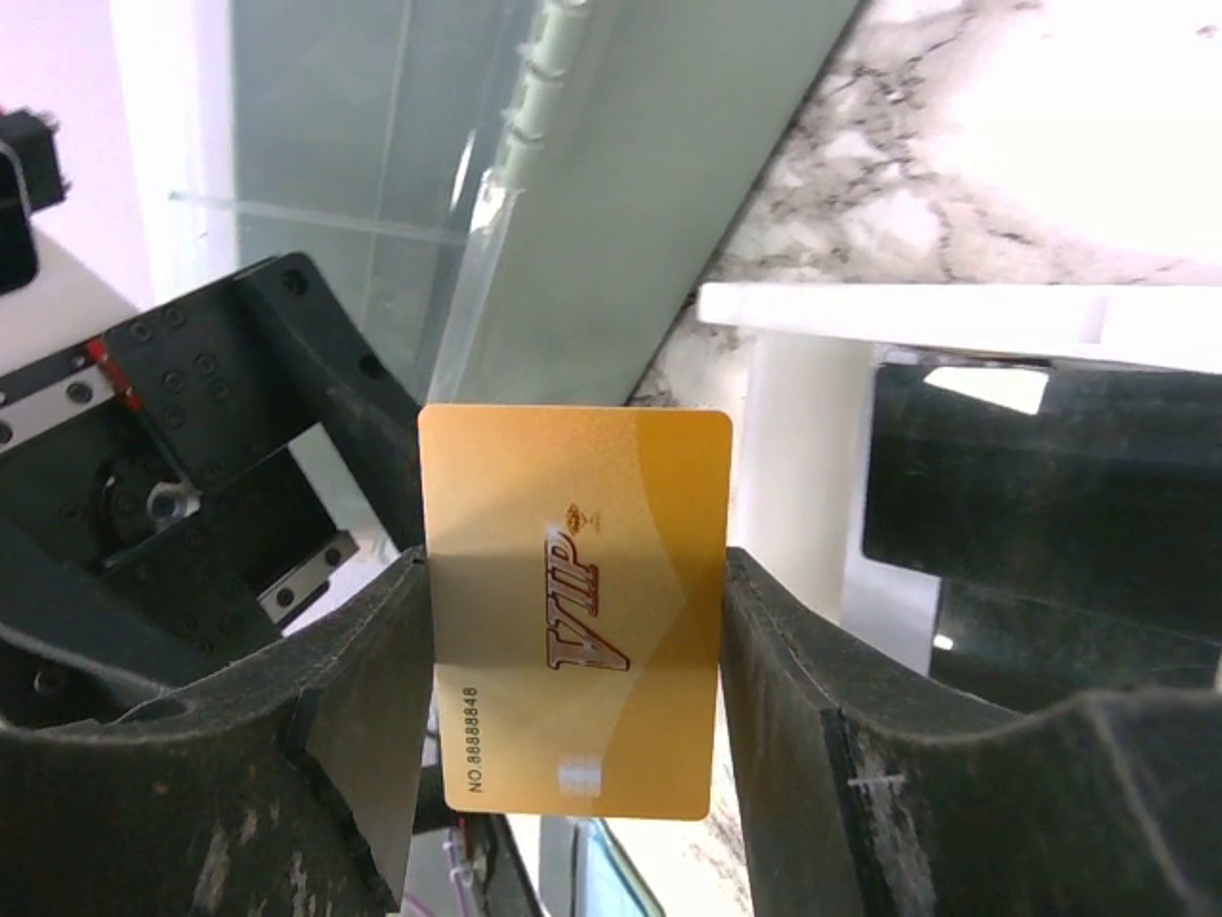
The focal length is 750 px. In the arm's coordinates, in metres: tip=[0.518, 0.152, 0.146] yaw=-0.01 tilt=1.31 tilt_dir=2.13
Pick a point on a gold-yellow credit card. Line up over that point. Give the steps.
Gold-yellow credit card: at (575, 520)
Going straight down, the gripper lands at: (968, 545)
Gap right in the image ≈ 0.017 m, ignoring height (the point only appears left of the landing spot because of the viewpoint)
Gap up in the image ≈ 0.008 m
Image right, in the arm's axes = (cos(yaw), sin(yaw)) = (cos(-0.01), sin(-0.01)) = (1.000, -0.010)
Image up, in the arm's axes = (-sin(yaw), cos(yaw)) = (0.010, 1.000)
Move = gap right × image right + gap up × image up = 0.017 × (1.000, -0.010) + 0.008 × (0.010, 1.000) = (0.017, 0.008) m
Target = tip + move = (0.518, 0.152) + (0.017, 0.008) = (0.535, 0.160) m
Distance to move = √(0.017² + 0.008²) = 0.019 m
Already lined up (within 0.02 m)? 0.019 < 0.02, so yes
